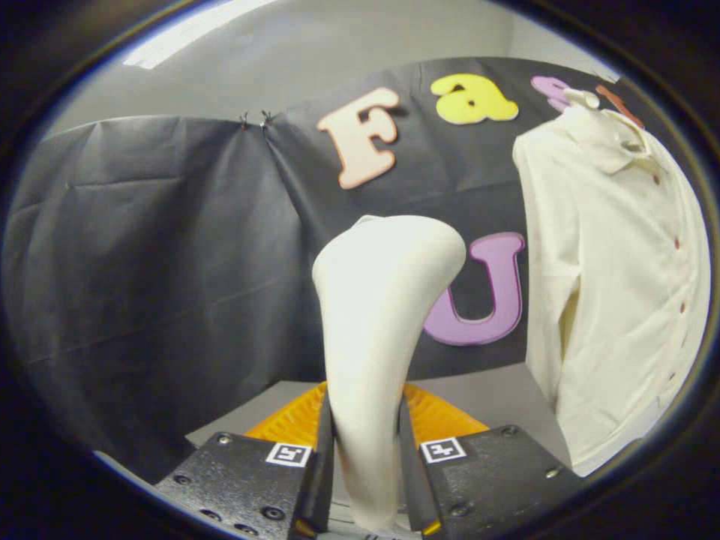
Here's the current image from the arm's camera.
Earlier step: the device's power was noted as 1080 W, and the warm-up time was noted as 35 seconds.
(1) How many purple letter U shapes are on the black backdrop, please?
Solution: One
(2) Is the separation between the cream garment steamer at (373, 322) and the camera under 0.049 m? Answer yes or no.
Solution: No
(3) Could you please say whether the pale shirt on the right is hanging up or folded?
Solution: Hanging up
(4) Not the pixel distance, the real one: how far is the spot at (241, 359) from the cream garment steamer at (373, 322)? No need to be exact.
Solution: Approximately 0.55 m
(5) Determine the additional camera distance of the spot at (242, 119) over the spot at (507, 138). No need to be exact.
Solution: Approximately 0.24 m
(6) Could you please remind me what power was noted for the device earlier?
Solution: 1080 W
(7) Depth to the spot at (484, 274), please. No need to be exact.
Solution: Approximately 0.49 m
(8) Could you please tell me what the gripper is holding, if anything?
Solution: A white handheld garment steamer
